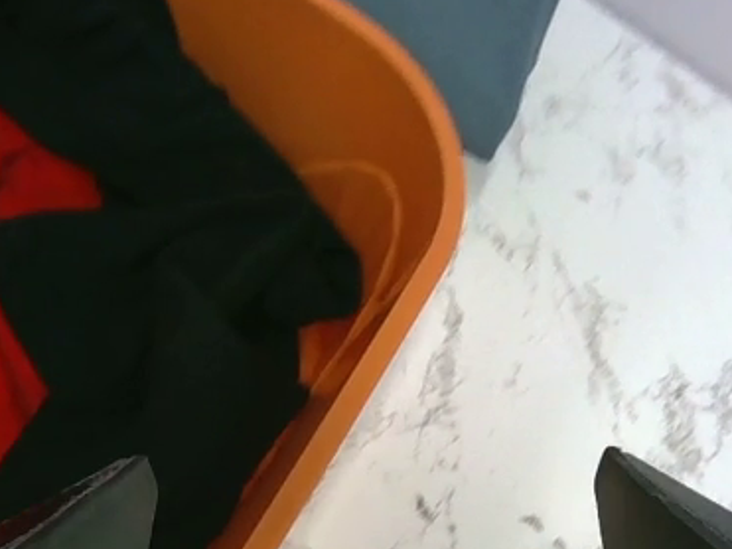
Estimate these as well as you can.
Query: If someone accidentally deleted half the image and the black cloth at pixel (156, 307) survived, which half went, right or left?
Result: Right.
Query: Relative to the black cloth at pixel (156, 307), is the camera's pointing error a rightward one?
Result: Yes.
